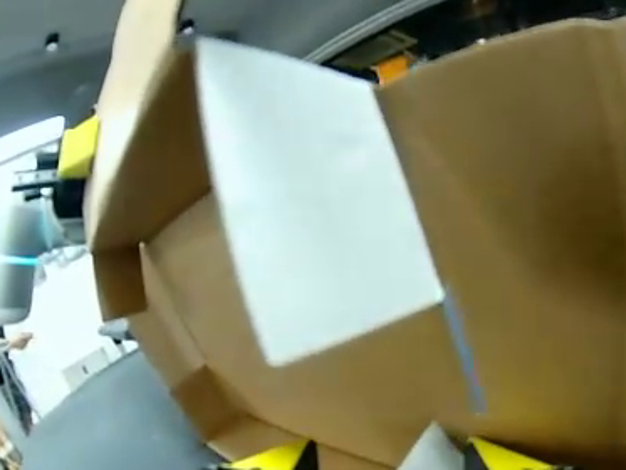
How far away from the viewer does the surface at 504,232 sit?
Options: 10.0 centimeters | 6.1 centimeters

6.1 centimeters

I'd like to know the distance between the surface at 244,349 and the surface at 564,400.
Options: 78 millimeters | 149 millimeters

149 millimeters

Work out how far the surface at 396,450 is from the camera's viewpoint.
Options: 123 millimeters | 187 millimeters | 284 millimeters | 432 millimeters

123 millimeters

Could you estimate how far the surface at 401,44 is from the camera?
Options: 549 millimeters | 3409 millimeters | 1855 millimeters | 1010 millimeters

3409 millimeters

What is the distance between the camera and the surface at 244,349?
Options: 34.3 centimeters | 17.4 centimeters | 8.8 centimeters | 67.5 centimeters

17.4 centimeters

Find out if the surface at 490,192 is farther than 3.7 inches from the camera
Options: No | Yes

No

